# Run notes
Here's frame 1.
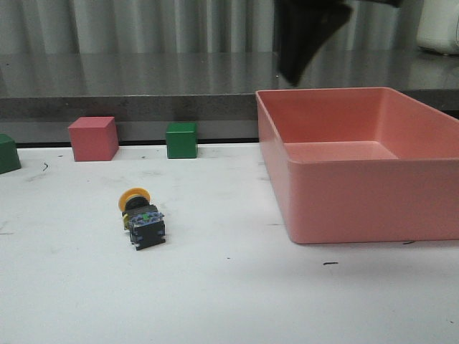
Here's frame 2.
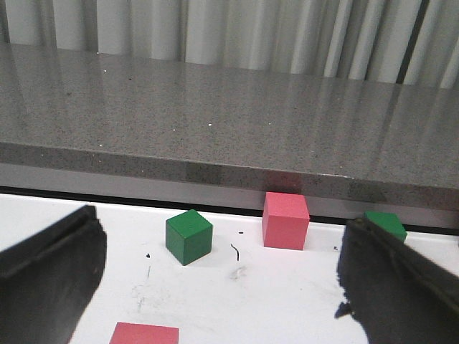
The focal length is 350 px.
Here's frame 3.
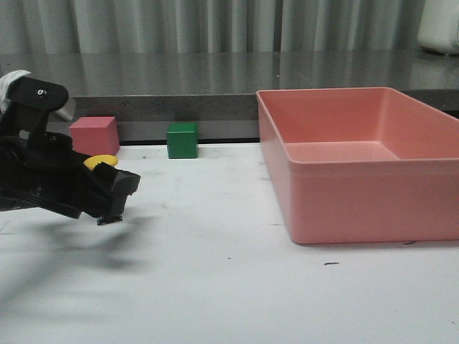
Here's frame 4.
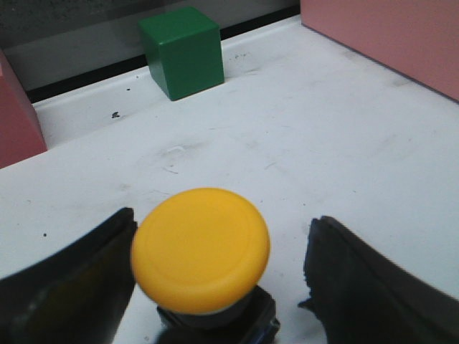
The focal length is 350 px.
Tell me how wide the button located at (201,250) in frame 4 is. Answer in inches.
1.4 inches
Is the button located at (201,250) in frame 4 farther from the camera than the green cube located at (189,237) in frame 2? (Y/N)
N
